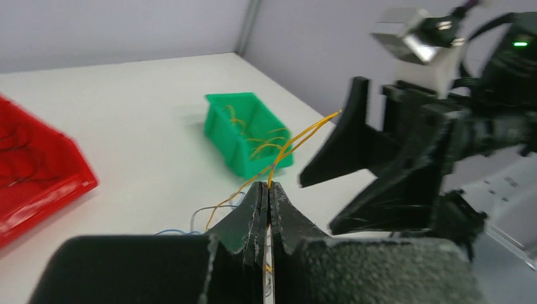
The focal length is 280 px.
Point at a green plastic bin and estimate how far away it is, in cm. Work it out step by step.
Location: (247, 114)
Edges: (218, 149), (264, 105)
Apparent size = √((264 - 218)² + (149 - 105)²) = 64 px
Real size ≈ 13.6 cm
Depth = focal length × real size / apparent size = 280 × 13.6 / 64 = 59.5 cm
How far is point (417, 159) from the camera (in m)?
0.189
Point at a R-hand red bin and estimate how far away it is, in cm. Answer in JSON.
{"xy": [47, 177], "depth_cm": 37.3}
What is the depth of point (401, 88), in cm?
23.4
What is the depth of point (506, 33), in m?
0.208
